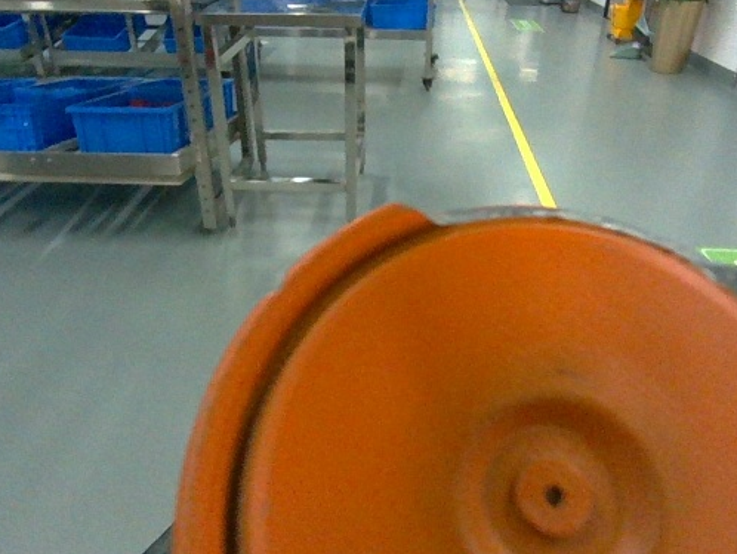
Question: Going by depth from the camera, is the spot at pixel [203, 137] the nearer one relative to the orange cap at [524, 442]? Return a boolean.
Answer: false

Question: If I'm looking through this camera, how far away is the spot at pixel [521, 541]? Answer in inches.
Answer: I'd say 2.9 in.

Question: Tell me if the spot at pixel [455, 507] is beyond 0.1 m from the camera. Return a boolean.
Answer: false

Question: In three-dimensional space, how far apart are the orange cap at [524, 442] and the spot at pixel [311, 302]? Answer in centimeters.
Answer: Looks like 3.4 cm.

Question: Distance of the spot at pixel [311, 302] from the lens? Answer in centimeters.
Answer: 8.2 cm or so.

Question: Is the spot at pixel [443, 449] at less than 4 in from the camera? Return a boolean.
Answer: true

